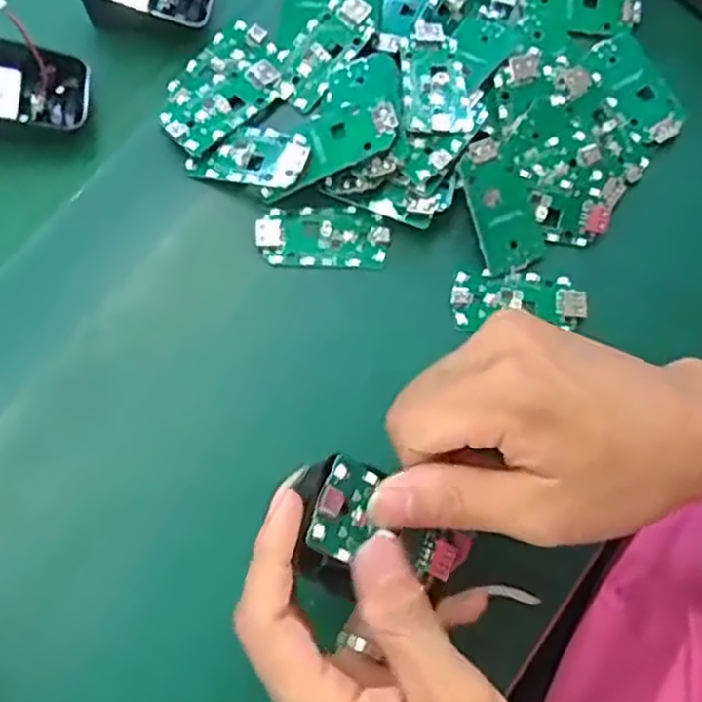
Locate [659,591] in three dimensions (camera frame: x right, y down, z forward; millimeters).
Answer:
(166, 130, 404)

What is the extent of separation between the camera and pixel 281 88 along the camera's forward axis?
1.194 feet

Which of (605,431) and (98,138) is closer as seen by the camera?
(605,431)

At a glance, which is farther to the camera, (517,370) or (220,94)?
(220,94)

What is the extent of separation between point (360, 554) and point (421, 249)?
0.551 ft

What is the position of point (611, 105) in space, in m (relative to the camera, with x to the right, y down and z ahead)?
(0.135, -0.128, 0.383)

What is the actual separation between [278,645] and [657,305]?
25.1cm

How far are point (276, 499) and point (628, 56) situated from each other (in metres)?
0.31

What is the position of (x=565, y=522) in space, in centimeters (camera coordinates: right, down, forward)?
(7.1, 5.7, 24.7)

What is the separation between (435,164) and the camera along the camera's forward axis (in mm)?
339

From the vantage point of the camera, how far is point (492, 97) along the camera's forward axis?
0.37 metres

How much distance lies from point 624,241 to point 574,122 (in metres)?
0.07

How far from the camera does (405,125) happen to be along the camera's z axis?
34.3cm

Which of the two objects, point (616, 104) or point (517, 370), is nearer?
point (517, 370)

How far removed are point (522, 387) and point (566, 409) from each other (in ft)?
0.05

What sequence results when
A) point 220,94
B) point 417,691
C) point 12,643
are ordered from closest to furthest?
point 417,691 → point 12,643 → point 220,94

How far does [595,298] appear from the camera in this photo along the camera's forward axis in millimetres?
363

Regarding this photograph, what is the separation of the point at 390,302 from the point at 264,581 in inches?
6.67

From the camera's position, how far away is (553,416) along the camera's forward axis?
23.5 cm

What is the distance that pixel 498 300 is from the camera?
0.36 m

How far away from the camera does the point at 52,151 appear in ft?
1.20

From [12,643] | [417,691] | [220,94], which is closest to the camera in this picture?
[417,691]

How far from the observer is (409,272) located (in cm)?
35.8
